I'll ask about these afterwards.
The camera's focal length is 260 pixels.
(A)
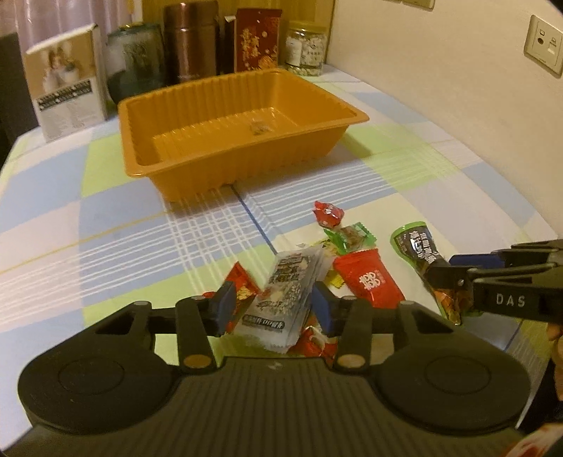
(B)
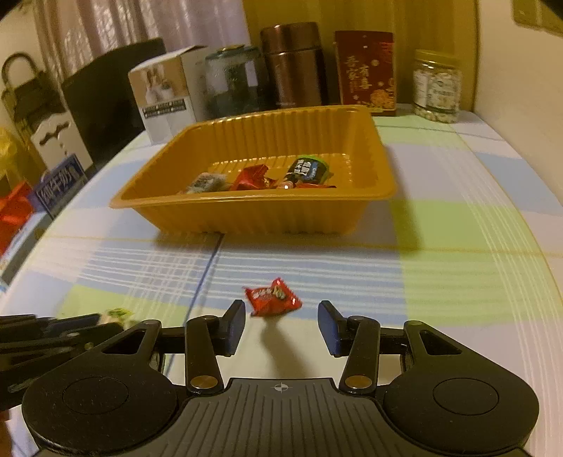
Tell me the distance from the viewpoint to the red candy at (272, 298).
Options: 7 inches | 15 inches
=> 7 inches
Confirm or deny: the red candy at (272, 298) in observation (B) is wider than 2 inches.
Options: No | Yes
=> No
